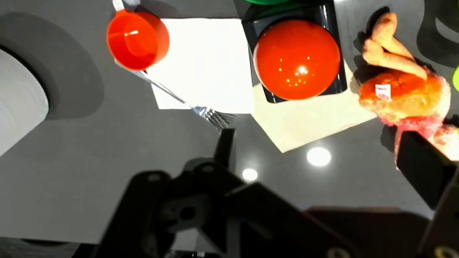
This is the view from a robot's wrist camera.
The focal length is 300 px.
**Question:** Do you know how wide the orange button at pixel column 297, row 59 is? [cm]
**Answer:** 8.9 cm

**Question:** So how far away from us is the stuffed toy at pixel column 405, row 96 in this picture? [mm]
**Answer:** 354 mm

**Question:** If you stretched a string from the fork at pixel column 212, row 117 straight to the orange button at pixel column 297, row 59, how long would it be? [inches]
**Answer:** 9.5 in

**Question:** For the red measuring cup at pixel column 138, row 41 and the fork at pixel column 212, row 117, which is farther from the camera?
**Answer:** The fork

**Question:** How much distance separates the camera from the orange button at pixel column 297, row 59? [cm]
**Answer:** 29.3 cm

